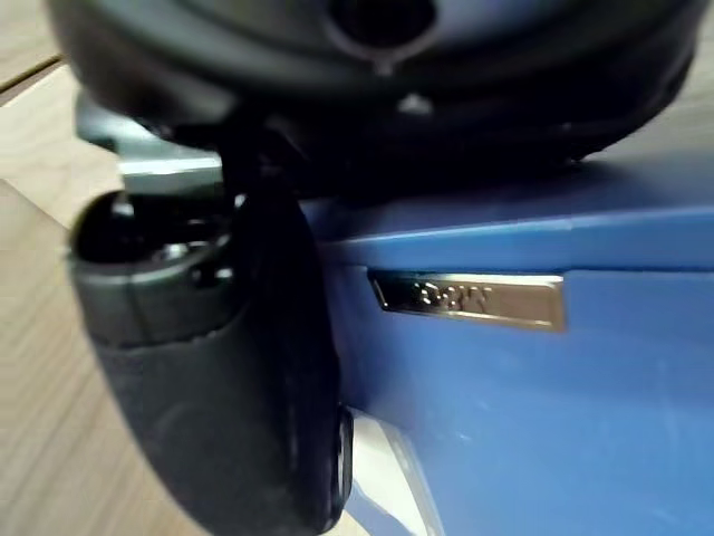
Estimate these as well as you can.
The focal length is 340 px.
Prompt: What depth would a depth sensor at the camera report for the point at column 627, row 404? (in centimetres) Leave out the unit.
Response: 6.5

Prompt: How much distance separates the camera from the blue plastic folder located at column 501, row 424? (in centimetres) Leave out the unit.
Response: 8.2

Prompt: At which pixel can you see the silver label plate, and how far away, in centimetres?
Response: column 469, row 299, 6.6 centimeters

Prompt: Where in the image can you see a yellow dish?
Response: yellow dish not visible

